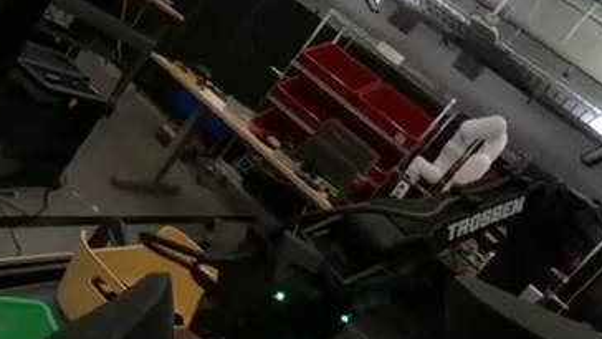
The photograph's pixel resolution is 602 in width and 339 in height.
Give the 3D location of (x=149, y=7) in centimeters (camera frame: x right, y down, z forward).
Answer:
(-111.7, -118.5, 395.5)

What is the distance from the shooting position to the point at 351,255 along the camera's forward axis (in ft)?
1.487

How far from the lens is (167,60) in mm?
3219

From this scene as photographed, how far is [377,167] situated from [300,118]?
677 mm

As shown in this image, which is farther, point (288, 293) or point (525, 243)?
point (525, 243)

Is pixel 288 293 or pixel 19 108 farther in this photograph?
pixel 19 108

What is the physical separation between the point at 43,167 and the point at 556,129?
3.873 metres

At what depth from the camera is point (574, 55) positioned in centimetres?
378.4

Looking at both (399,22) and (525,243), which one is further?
(399,22)

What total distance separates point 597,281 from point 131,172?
372.5cm

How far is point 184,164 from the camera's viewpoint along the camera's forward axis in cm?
438.1

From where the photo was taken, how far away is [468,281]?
103 mm

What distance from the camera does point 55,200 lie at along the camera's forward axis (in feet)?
8.370

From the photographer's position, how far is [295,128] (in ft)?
12.763

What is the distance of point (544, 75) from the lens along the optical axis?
13.685 ft

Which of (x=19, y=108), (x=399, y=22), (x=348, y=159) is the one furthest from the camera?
(x=399, y=22)

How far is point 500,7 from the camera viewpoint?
3935 mm

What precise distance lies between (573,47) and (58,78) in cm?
326.8

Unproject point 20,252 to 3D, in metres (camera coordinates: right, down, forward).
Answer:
(-1.102, 0.323, 2.012)

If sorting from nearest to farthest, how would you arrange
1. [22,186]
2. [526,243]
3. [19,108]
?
[526,243]
[19,108]
[22,186]

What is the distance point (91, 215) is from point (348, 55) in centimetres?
226.5

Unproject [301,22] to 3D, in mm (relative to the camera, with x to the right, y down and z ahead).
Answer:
(-4, -1153, 4326)

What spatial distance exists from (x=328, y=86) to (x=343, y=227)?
3529mm
